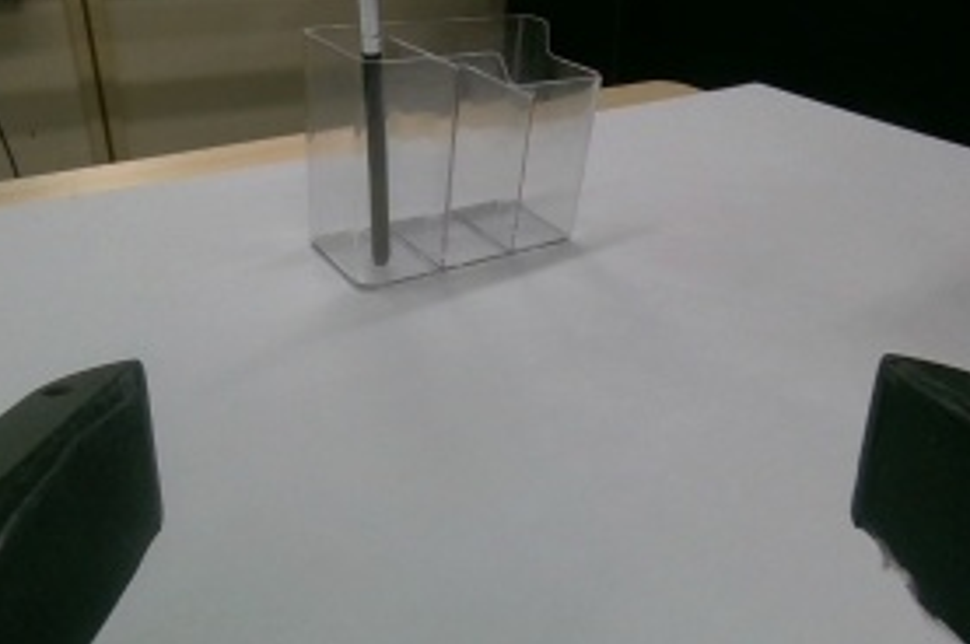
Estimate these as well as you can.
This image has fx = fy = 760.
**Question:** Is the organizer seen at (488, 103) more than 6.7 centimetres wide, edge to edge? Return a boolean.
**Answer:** true

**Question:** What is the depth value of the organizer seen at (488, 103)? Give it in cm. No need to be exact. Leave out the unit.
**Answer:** 32

